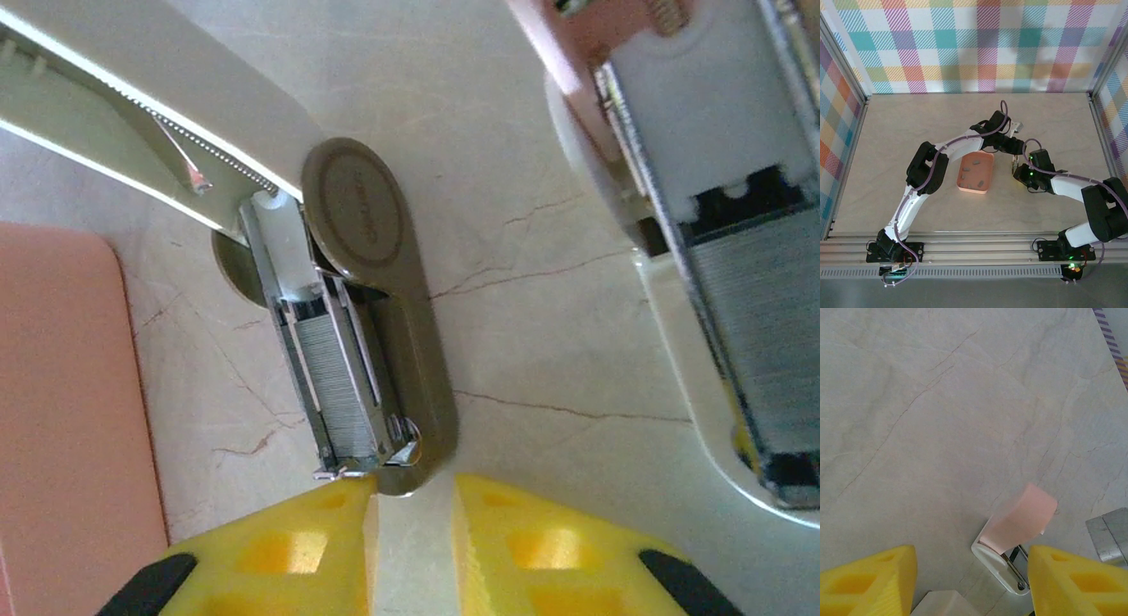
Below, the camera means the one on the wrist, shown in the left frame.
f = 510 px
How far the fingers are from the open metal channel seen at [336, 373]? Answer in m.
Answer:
0.028 m
